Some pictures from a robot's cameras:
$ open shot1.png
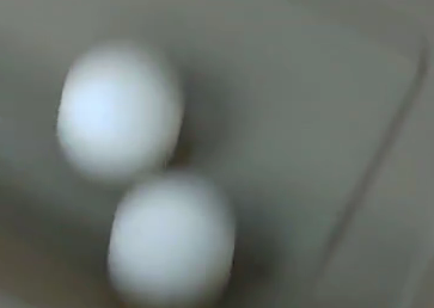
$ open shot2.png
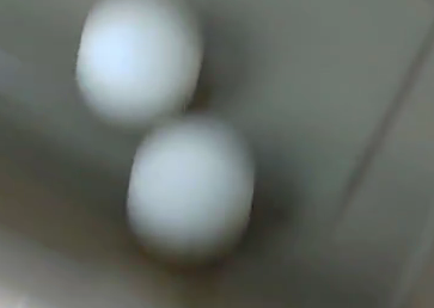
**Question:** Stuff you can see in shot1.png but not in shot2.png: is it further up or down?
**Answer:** up

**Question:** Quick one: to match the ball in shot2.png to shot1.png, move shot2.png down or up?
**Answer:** down

